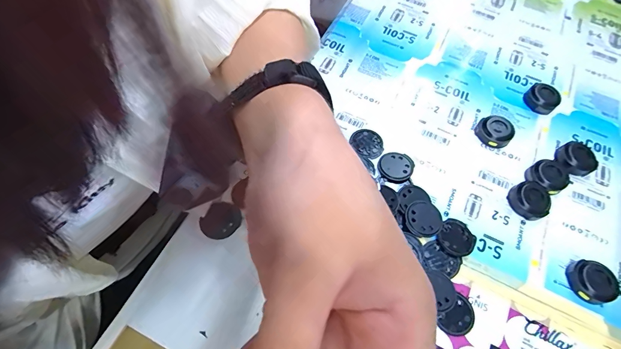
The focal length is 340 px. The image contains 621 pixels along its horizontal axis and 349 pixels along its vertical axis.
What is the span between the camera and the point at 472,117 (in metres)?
0.327

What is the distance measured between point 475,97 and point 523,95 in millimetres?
49

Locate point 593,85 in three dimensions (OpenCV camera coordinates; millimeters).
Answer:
(296, -93, 354)

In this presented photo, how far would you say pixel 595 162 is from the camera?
29.8 cm

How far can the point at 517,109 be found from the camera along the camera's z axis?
334mm

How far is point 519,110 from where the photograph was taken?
333 mm

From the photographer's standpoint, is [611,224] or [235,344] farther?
[611,224]

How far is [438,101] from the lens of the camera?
0.334 meters

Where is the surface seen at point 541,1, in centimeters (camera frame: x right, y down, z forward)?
(28.8, -21.5, 42.1)

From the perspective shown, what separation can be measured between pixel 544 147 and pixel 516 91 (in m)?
0.069

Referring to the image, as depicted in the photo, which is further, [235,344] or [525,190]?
[525,190]

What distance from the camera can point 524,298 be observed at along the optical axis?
0.248m

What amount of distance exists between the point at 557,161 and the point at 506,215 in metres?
0.075

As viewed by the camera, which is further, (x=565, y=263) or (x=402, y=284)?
(x=565, y=263)

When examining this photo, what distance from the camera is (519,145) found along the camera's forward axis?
31.0 centimetres

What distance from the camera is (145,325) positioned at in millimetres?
229

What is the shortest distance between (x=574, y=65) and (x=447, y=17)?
0.144 meters

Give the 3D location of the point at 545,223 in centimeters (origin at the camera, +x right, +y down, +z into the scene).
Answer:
(19.2, 4.0, 27.6)

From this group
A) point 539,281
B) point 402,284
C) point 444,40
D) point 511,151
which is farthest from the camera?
point 444,40

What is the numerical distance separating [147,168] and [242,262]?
9.9 centimetres

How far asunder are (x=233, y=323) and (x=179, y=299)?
0.137 ft

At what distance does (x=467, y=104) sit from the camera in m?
0.332

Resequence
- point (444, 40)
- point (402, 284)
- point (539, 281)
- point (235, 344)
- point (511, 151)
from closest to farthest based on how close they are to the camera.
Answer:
point (402, 284) < point (235, 344) < point (539, 281) < point (511, 151) < point (444, 40)
